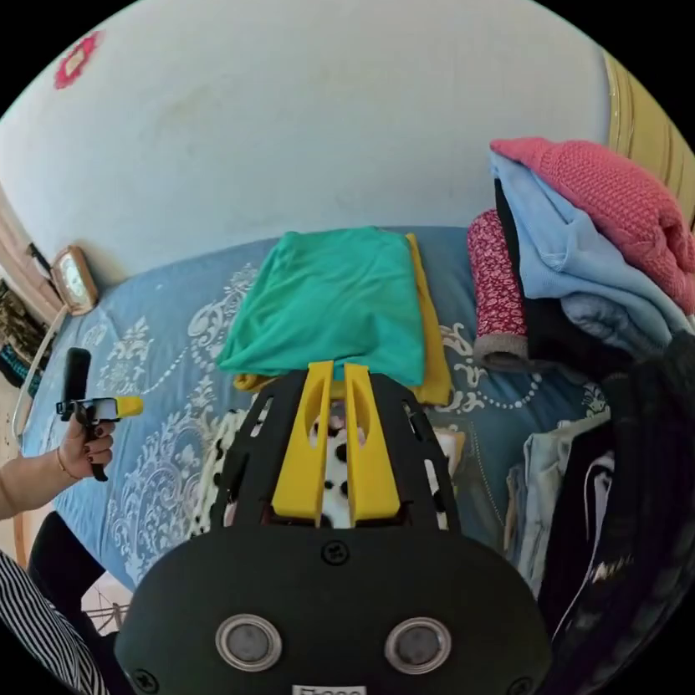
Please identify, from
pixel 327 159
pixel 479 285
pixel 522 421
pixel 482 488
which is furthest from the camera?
pixel 327 159

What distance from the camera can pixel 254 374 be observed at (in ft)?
1.268

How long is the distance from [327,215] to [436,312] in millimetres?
508

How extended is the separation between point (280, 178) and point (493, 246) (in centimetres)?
63.2

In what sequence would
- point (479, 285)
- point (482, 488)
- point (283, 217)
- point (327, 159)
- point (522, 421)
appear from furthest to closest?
point (283, 217) > point (327, 159) > point (479, 285) > point (522, 421) > point (482, 488)

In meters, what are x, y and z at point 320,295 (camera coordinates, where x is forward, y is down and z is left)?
(0.404, -0.091, 0.046)

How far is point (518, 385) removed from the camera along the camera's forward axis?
38.6cm

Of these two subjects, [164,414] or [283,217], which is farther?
[283,217]

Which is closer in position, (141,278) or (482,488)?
(482,488)

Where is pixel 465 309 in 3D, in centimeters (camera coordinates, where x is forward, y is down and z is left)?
(49.8, -8.9, -26.9)

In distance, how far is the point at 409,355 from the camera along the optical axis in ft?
1.182

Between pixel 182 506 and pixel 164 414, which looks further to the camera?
pixel 164 414

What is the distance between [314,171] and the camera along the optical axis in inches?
23.92

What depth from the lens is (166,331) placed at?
0.598 metres

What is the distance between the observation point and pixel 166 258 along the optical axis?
2.707 ft

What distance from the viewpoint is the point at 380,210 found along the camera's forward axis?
70.9 centimetres

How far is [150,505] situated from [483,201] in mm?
1247

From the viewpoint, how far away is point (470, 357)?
0.432 meters

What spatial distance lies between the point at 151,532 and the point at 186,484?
0.158m

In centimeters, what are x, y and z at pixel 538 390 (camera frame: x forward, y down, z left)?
(37.4, 7.6, -38.3)

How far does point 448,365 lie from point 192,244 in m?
1.011

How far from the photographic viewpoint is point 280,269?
0.485m

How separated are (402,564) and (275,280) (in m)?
0.500
